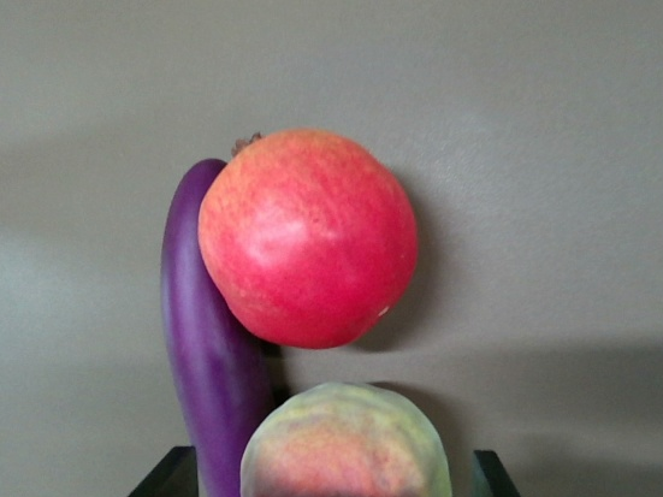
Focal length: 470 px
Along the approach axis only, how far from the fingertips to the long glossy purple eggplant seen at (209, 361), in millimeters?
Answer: 20mm
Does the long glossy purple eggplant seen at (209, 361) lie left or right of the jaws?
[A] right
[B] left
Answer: [B] left
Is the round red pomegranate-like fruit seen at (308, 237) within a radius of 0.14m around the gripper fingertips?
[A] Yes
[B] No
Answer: [A] Yes
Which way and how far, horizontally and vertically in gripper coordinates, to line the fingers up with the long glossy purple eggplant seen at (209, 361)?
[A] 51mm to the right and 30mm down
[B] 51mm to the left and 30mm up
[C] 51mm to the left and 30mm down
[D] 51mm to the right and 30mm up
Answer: [B] 51mm to the left and 30mm up
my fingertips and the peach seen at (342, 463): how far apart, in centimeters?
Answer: 1.5cm
